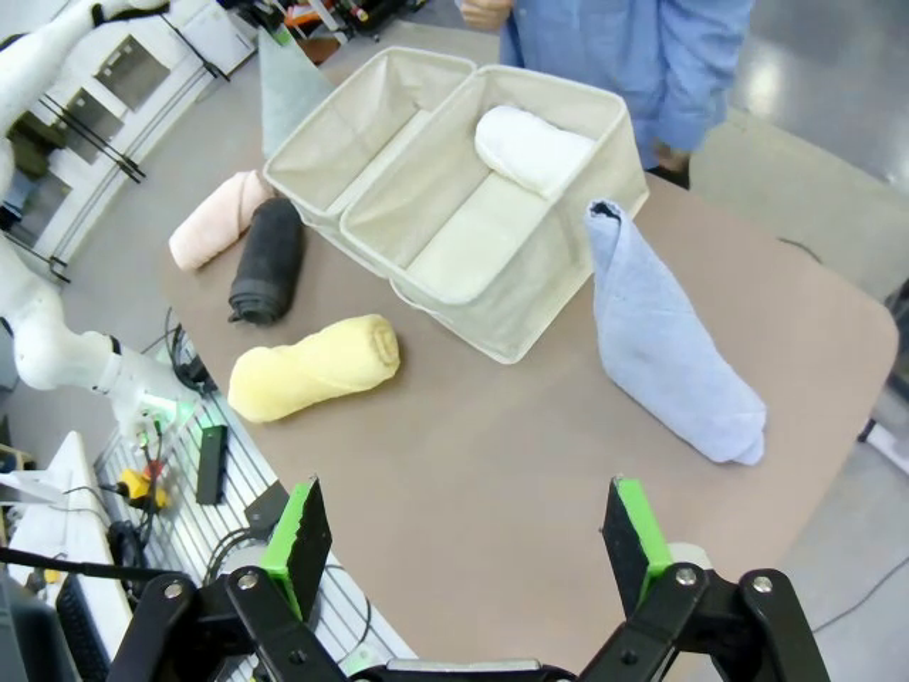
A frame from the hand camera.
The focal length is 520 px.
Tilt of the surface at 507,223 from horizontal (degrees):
1 deg
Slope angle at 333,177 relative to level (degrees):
87 deg
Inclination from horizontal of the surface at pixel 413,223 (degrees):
88 deg
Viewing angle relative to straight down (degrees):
33 deg
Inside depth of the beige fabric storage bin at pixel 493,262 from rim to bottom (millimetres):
139 millimetres
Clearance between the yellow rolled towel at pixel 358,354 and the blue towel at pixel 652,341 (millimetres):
233 millimetres
